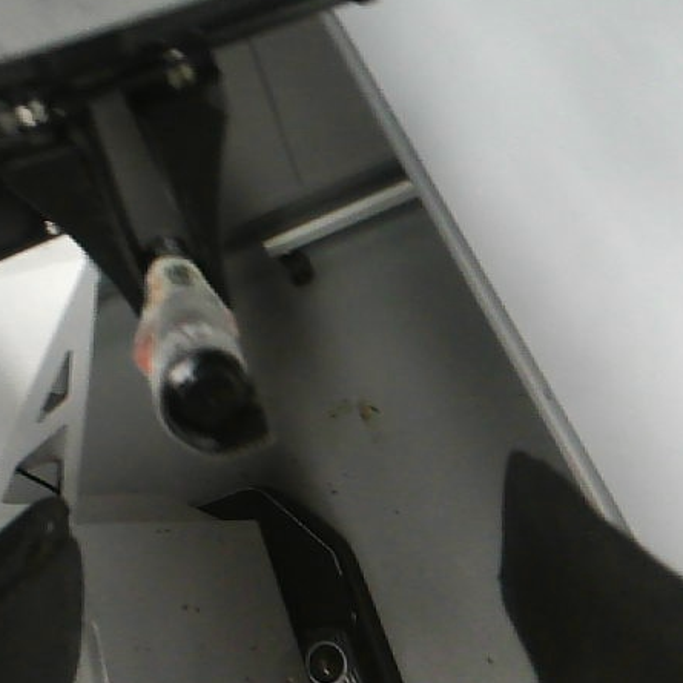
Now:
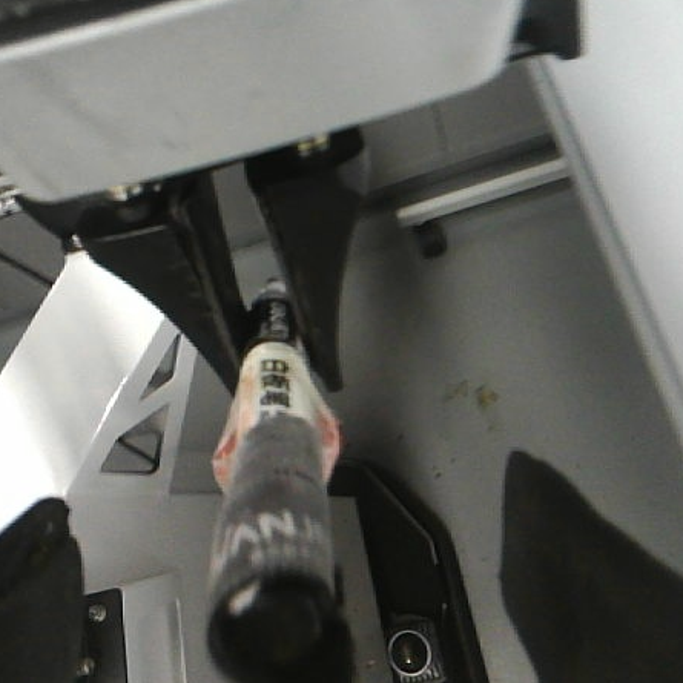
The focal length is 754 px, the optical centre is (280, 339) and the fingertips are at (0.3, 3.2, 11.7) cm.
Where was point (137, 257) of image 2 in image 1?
[48, 183]
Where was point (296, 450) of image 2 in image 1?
[203, 299]
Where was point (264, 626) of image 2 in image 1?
[199, 391]
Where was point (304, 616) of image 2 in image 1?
[228, 385]
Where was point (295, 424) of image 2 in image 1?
[198, 286]
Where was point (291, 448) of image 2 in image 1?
[199, 298]
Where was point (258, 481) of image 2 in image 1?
[176, 307]
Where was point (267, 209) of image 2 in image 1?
[150, 143]
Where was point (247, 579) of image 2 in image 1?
[182, 357]
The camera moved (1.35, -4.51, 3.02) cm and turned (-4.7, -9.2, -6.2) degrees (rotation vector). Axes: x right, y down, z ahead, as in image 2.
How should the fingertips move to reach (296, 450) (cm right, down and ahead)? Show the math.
Same point in image 1: (203, 299)
Lens distortion: small
Without the rotation = (203, 299) rotated by (4.7, 9.2, 6.2) degrees = (332, 235)
Parallax in y = 235 - 450 = -215 px
Pixels from centre = 235 - 339 = -104 px
Depth = (focal length * move down - pixels from centre * move ahead) / parallax = (754 * (-4.51) - (-104) * 3.02) / (-215) = (-3400.54 - (-314.08)) / (-215) = -3086.46 / (-215) = 14.4 cm
Right of the camera = (x - centre x) * depth / focal length = (296 - 280) * 14.4 / 754 = 0.3 cm
Down from the camera = (y - centre y) * depth / focal length = (450 - 339) * 14.4 / 754 = 2.1 cm
Offset = (right, down, depth) - fingertips = (0.3, 2.1, 14.4) - (0.3, 3.2, 11.7) = (0.0, -1.1, 2.7) cm
Between the fingers? no
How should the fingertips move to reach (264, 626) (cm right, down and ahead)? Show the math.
Same point in image 1: (199, 391)
Lens distortion: small
Without the rotation = (199, 391) rotated by (4.7, 9.2, 6.2) degrees = (319, 327)
Parallax in y = 327 - 626 = -299 px
Pixels from centre = 327 - 339 = -12 px
Depth = (focal length * move down - pixels from centre * move ahead) / parallax = (754 * (-4.51) - (-12) * 3.02) / (-299) = (-3400.54 - (-36.24)) / (-299) = -3364.3 / (-299) = 11.3 cm
Right of the camera = (x - centre x) * depth / focal length = (264 - 280) * 11.3 / 754 = -0.2 cm
Down from the camera = (y - centre y) * depth / focal length = (626 - 339) * 11.3 / 754 = 4.3 cm
Offset = (right, down, depth) - fingertips = (-0.2, 4.3, 11.3) - (0.3, 3.2, 11.7) = (-0.5, 1.1, -0.4) cm
Between the fingers? yes
